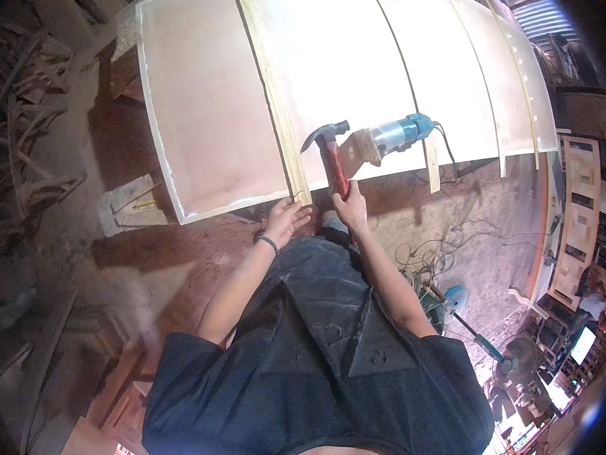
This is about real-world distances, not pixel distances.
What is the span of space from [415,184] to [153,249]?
185.5cm

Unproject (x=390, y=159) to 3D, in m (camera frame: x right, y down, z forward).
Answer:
(0.262, -0.202, 0.639)

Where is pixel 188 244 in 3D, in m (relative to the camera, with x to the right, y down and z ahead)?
(-0.731, 0.108, 1.358)

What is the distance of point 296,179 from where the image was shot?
23.06 inches

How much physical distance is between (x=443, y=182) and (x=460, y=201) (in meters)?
0.248

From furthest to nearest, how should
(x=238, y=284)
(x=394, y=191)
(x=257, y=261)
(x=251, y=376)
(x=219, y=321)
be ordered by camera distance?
(x=394, y=191) → (x=257, y=261) → (x=238, y=284) → (x=219, y=321) → (x=251, y=376)

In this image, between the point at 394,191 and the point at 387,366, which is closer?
the point at 387,366

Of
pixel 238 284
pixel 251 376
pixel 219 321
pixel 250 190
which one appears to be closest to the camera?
pixel 251 376

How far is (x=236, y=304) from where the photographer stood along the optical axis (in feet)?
1.411

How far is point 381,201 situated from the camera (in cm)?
134.3

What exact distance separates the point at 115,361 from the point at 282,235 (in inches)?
87.38

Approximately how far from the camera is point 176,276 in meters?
1.394

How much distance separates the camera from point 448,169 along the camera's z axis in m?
1.400

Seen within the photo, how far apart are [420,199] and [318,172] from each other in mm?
1232

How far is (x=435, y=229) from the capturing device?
1547 mm

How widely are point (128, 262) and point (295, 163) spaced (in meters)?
1.541

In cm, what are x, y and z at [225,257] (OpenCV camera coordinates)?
(-51.1, 19.7, 146.8)

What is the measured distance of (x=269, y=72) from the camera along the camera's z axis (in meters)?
0.487

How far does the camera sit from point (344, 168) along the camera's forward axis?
60.0 centimetres

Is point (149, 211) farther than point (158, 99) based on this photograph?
Yes

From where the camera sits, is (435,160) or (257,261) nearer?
(257,261)

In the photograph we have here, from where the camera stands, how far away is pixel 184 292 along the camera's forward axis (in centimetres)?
142.8

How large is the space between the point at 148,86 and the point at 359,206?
650 mm
